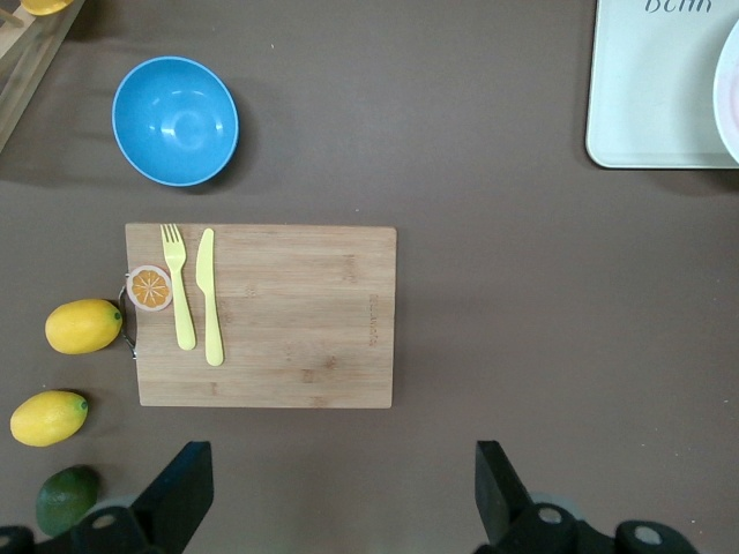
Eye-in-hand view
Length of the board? 13.6 inches.
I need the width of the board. 9.3 inches.
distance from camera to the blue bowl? 20.6 inches.
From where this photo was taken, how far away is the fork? 21.7 inches.
